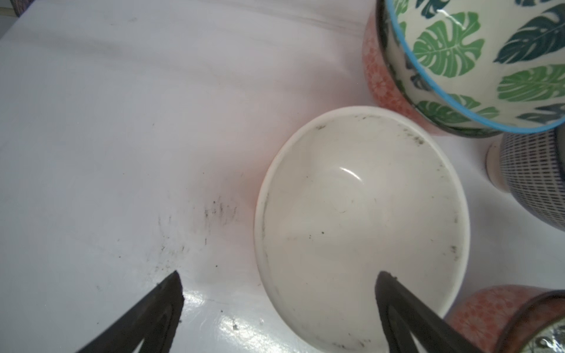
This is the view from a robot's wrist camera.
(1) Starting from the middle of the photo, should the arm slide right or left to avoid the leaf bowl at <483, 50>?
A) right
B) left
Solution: B)
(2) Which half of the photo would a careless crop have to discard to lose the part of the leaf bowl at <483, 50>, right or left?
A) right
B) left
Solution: A)
